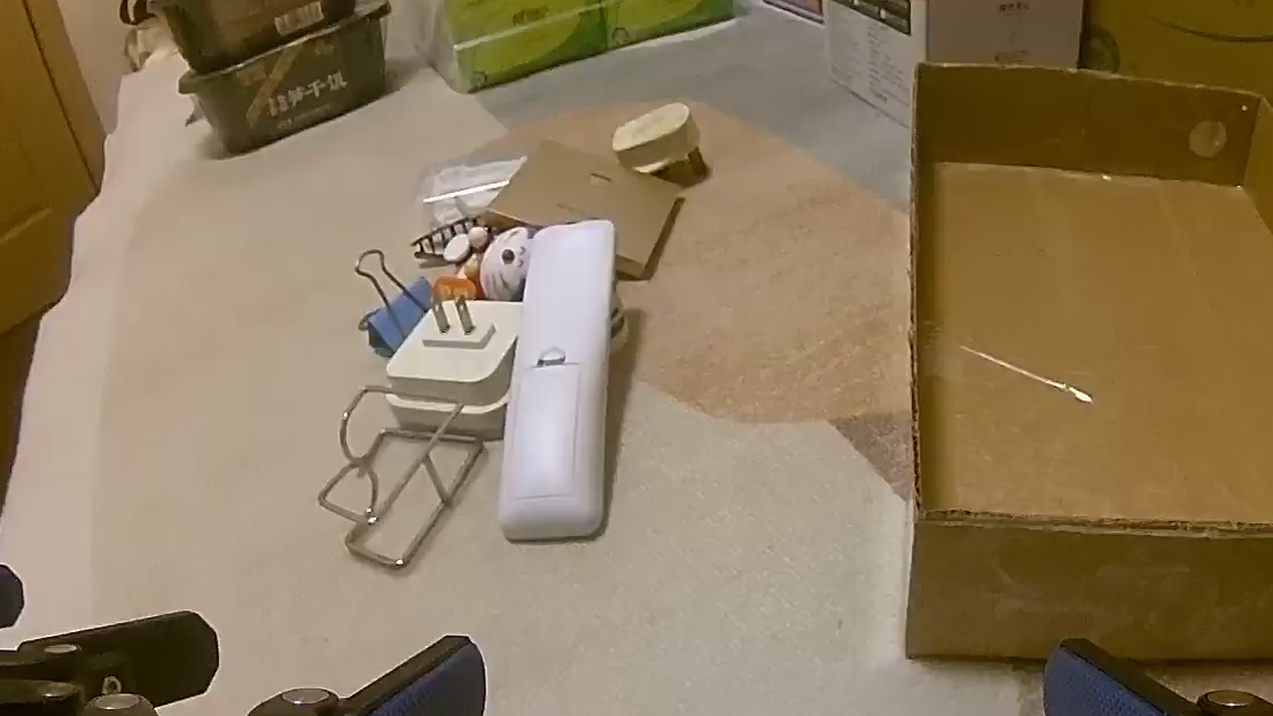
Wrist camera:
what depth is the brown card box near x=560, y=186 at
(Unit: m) 0.431m
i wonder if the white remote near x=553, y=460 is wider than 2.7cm Yes
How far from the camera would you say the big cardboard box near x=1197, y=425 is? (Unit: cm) 31.6cm
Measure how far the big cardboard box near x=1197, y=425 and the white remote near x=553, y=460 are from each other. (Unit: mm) 250mm
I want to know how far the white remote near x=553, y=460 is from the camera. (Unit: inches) 11.7in
